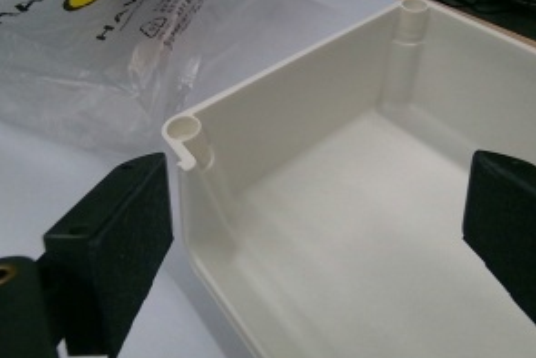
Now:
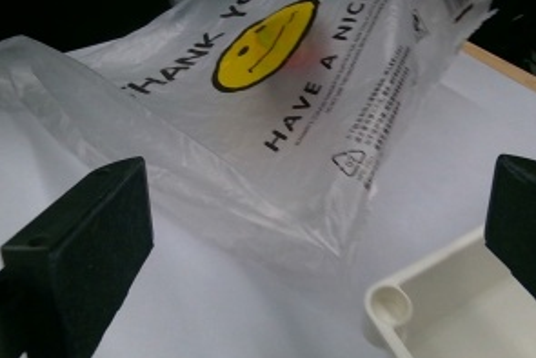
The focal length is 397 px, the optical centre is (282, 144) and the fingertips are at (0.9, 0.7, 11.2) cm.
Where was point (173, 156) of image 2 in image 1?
[1, 53]
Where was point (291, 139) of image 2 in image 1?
[117, 27]
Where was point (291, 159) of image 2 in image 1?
[114, 41]
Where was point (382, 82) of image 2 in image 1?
out of view
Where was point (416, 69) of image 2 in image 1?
out of view
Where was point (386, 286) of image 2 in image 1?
[181, 117]
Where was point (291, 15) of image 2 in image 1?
out of view
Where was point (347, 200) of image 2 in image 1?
[148, 56]
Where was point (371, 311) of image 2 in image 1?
[166, 135]
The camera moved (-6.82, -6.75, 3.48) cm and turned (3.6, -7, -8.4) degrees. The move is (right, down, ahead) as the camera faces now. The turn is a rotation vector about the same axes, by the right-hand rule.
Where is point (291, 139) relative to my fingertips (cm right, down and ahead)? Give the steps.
Match in image 1: (117, 27)
Lens distortion: small
With the camera's turn undone = (117, 27) rotated by (-3.6, 7, 8.4) degrees = (189, 40)
Disparity in x = 189 - 291 = -102 px
Pixels from centre = 189 - 282 = -93 px
Depth = (focal length * move right - pixels from centre * move ahead) / disparity = (397 * (-6.82) - (-93) * 3.48) / (-102) = (-2707.54 - (-323.64)) / (-102) = -2383.9 / (-102) = 23.4 cm
Right of the camera = (x - centre x) * depth / focal length = (291 - 282) * 23.4 / 397 = 0.5 cm
Down from the camera = (y - centre y) * depth / focal length = (139 - 144) * 23.4 / 397 = -0.3 cm
Offset = (right, down, depth) - fingertips = (0.5, -0.3, 23.4) - (0.9, 0.7, 11.2) = (-0.4, -1.0, 12.2) cm
Is that point where the fingertips would close? no
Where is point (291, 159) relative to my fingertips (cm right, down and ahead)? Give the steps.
Match in image 1: (114, 41)
Lens distortion: small
With the camera's turn undone = (114, 41) rotated by (-3.6, 7, 8.4) degrees = (184, 52)
Disparity in x = 184 - 291 = -107 px
Pixels from centre = 184 - 282 = -98 px
Depth = (focal length * move right - pixels from centre * move ahead) / disparity = (397 * (-6.82) - (-98) * 3.48) / (-107) = (-2707.54 - (-341.04)) / (-107) = -2366.5 / (-107) = 22.1 cm
Right of the camera = (x - centre x) * depth / focal length = (291 - 282) * 22.1 / 397 = 0.5 cm
Down from the camera = (y - centre y) * depth / focal length = (159 - 144) * 22.1 / 397 = 0.8 cm
Offset = (right, down, depth) - fingertips = (0.5, 0.8, 22.1) - (0.9, 0.7, 11.2) = (-0.4, 0.1, 10.9) cm
Is that point where the fingertips would close? no
